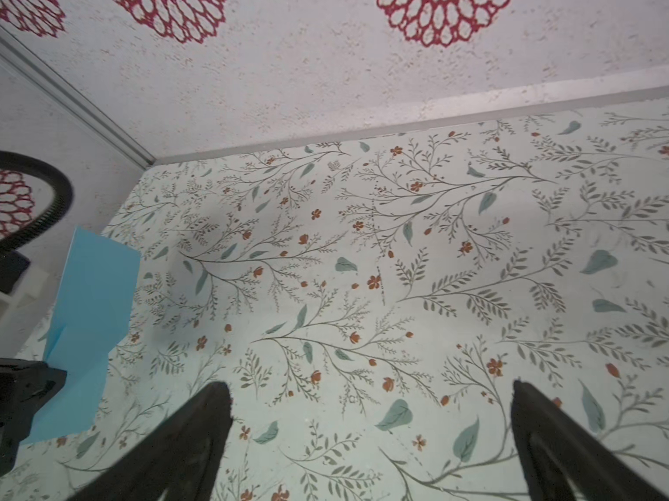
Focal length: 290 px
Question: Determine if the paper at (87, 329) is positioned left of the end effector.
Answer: yes

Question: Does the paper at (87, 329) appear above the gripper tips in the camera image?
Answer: yes

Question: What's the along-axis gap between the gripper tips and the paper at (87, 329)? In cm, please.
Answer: around 18 cm

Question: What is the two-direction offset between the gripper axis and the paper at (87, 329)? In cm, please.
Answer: left: 30 cm and down: 14 cm

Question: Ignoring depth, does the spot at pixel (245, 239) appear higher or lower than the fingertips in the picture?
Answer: higher

